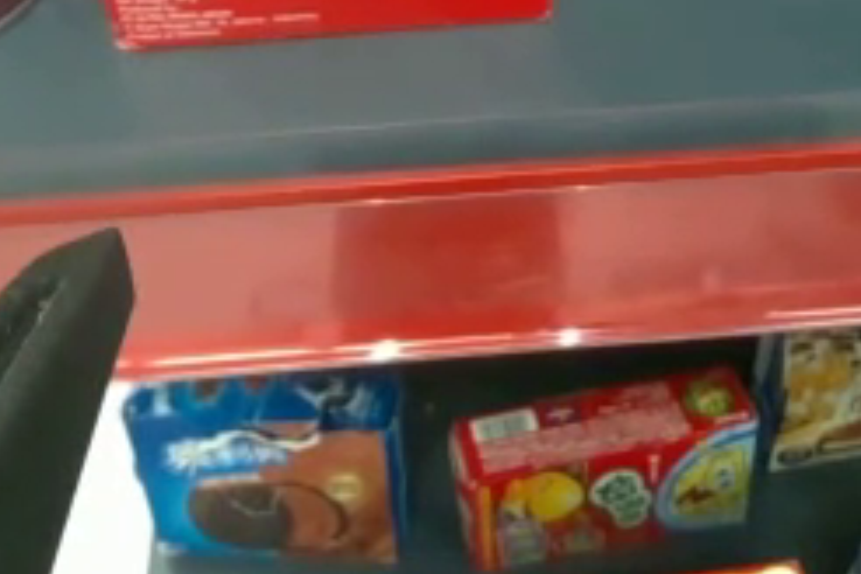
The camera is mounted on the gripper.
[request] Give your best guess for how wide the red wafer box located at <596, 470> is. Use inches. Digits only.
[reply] 3
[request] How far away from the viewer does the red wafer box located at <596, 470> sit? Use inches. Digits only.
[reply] 18
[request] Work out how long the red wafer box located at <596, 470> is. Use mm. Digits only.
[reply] 122
